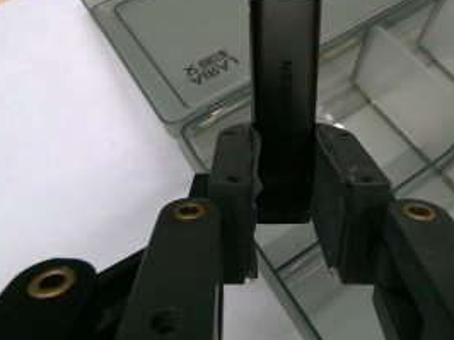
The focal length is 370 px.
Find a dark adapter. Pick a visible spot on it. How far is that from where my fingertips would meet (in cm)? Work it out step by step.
Where the fingertips would meet: at (291, 176), depth ~ 11.2 cm
Dark adapter: at (284, 14), depth ~ 9.4 cm
Forward = object depth - fingertip depth = 9.4 - 11.2 = -1.8 cm
Right of the fingertips ~ -0.4 cm
Down from the fingertips ~ -4.2 cm
Total distance = sqrt(forward**2 + right**2 + down**2) = sqrt((-1.8)**2 + (-0.4)**2 + (-4.2)**2) = 4.6 cm
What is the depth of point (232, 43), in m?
0.207
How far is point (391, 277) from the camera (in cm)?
7.3
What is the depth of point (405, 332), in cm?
6.7
